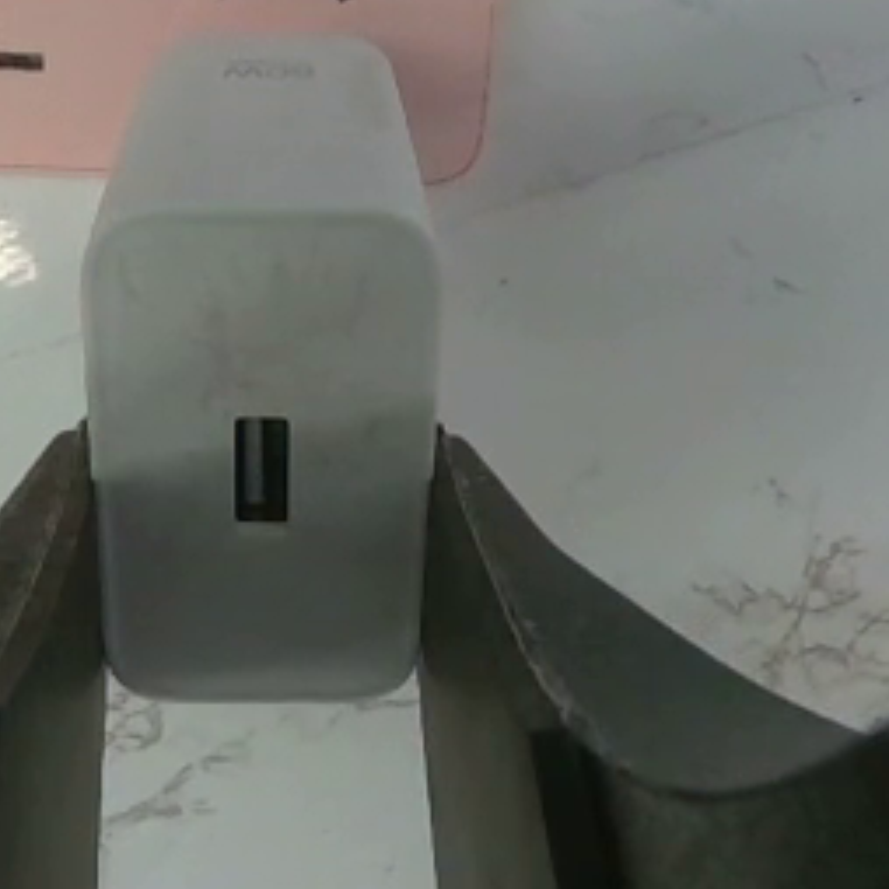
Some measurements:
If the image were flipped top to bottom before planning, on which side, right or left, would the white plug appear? left
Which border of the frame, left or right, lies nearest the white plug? left
